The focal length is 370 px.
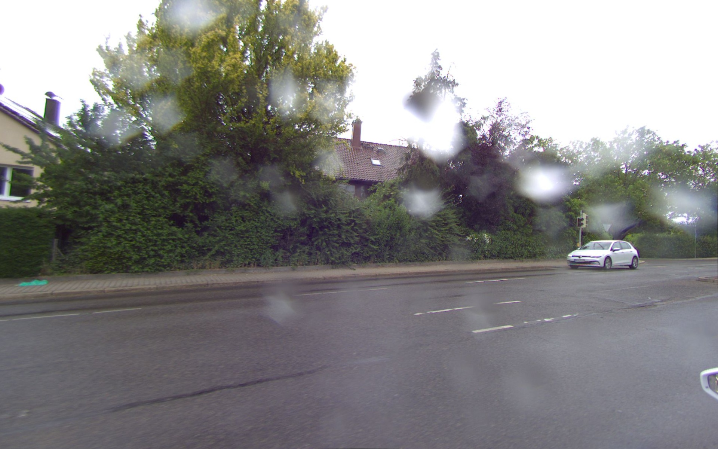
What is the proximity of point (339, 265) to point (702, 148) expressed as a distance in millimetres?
51394

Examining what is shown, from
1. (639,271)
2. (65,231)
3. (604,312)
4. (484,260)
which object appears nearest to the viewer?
(604,312)

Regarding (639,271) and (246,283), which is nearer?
(246,283)

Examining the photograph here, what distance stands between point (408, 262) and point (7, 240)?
14.0 meters

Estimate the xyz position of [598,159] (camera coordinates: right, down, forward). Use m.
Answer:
(26.60, -7.37, 41.44)

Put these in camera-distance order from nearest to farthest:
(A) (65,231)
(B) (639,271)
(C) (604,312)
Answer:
(C) (604,312) → (A) (65,231) → (B) (639,271)

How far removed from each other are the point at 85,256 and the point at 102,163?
280 cm

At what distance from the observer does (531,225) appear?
76.5ft

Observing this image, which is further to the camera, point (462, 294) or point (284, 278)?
point (284, 278)

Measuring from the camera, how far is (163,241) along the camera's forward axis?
1228cm

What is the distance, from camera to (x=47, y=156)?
1135 centimetres

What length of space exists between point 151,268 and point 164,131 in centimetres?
478

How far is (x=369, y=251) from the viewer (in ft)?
53.3

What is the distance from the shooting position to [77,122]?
1094 cm

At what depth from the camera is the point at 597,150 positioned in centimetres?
4176

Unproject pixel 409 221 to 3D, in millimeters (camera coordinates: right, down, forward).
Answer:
(2300, -271, 17612)

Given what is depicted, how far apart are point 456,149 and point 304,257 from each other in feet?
31.9

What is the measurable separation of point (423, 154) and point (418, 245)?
5824mm

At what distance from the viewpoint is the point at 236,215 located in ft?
44.8

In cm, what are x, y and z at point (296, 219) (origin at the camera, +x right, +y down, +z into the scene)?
(-266, -31, 1496)

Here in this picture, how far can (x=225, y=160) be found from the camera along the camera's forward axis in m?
13.3

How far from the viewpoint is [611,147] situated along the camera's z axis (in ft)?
143

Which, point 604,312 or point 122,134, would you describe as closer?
point 604,312
